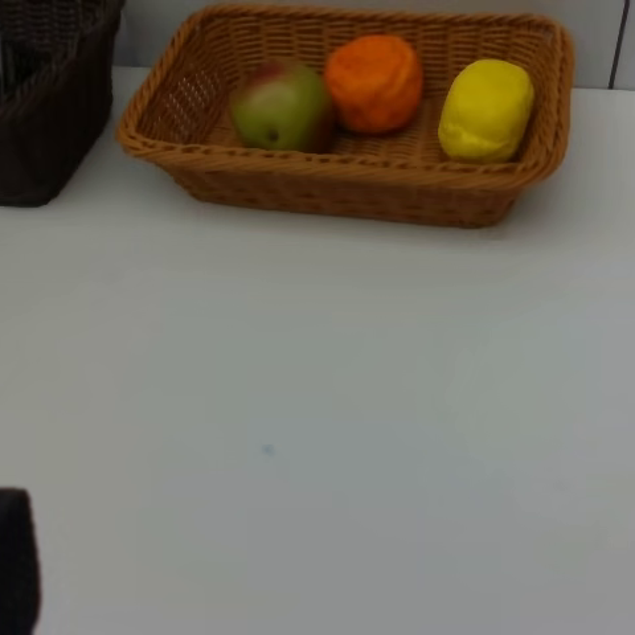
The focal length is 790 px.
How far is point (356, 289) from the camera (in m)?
0.521
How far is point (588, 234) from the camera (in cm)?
53.6
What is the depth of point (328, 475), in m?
0.429
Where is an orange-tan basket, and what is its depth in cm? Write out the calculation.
Position in the image: (345, 187)
Endpoints: (127, 106), (570, 124)
Span in pixels = √((570 − 127)² + (124 − 106)²) = 443 px
Actual span ≈ 29.8 cm
Distance = focal length × actual span ÷ span in pixels = 790 × 29.8 ÷ 443 = 53.1 cm
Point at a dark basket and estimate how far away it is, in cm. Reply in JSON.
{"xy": [1, 144], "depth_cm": 53.2}
